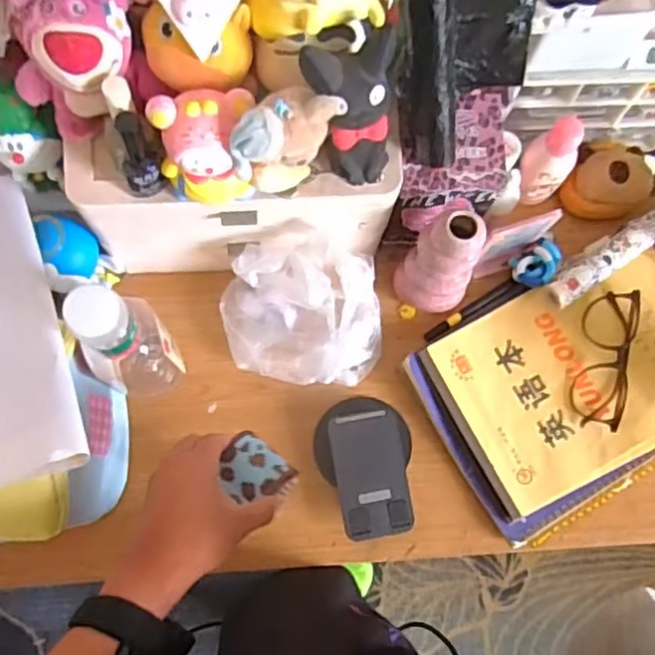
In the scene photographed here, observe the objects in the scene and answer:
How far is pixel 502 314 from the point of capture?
2.225 ft

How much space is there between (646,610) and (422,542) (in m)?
0.30

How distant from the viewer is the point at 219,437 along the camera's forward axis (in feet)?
1.65

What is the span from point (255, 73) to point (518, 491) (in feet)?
1.40

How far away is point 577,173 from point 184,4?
1.402ft

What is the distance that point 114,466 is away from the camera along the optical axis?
0.61m

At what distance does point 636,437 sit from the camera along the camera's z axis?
651 mm

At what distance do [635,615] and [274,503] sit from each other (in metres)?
0.26

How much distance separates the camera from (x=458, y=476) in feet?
2.10

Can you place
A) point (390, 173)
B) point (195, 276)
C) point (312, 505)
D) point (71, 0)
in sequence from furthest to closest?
point (195, 276)
point (312, 505)
point (390, 173)
point (71, 0)

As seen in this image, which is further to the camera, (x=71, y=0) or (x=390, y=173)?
(x=390, y=173)

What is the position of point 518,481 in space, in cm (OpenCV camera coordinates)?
(18.3, 15.4, 63.0)

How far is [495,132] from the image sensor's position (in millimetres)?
583

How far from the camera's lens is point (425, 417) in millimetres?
651

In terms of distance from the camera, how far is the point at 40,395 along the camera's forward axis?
1.441 feet

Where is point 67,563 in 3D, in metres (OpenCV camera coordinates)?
(-0.257, 0.237, 0.626)

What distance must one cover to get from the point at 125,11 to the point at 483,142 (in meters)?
0.28

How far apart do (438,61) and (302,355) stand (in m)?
0.28

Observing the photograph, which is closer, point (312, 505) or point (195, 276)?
point (312, 505)

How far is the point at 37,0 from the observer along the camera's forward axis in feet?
1.46

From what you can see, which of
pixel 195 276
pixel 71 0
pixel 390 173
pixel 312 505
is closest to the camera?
pixel 71 0

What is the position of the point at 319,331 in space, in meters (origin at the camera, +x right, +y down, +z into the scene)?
(-0.009, 0.012, 0.647)
